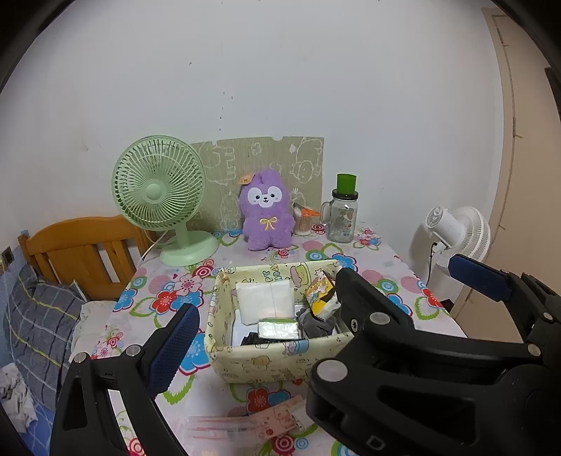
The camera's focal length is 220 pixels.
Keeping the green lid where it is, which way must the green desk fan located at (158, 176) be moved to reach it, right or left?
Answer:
Right
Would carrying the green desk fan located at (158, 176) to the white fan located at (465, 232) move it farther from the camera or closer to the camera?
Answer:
Farther
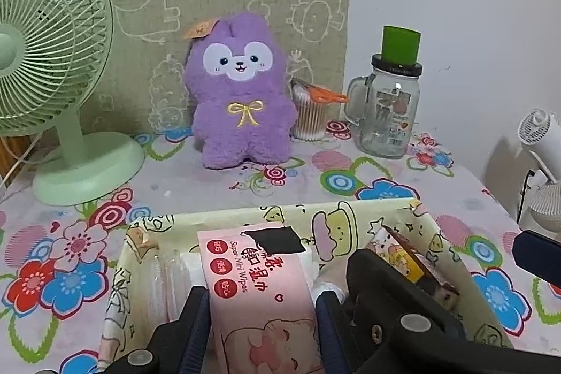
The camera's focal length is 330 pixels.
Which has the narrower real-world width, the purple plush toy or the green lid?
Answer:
The green lid
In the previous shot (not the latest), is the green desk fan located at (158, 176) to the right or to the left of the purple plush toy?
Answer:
Left
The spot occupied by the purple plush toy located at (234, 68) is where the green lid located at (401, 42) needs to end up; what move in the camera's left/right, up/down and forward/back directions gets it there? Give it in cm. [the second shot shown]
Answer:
Left: 21.6 cm, down: 3.9 cm, forward: 3.2 cm
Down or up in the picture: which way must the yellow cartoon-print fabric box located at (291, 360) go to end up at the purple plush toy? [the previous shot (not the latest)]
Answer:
Up
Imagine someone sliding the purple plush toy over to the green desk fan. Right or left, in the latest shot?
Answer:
Left
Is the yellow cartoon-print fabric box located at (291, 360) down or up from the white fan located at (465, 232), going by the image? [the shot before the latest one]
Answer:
Down
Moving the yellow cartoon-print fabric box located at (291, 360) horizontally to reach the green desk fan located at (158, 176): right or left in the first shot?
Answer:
Left
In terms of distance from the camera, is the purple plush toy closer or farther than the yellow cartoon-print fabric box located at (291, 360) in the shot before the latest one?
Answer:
Farther
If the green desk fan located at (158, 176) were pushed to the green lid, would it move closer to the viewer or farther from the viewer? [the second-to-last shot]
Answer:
Farther
